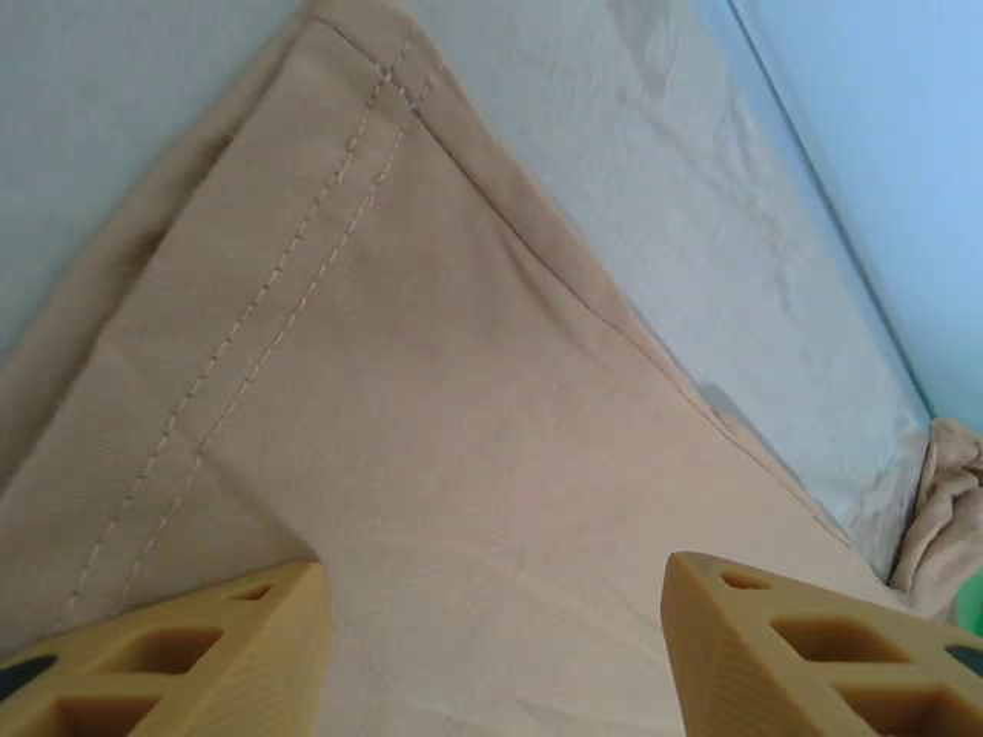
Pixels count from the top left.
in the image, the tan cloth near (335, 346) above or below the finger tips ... above
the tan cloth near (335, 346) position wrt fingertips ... 2.5 centimetres to the left, 3.2 centimetres up and 1.8 centimetres forward
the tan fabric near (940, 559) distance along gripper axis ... 20.3 centimetres
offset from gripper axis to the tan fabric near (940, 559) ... 27.3 centimetres to the right and 19.1 centimetres down
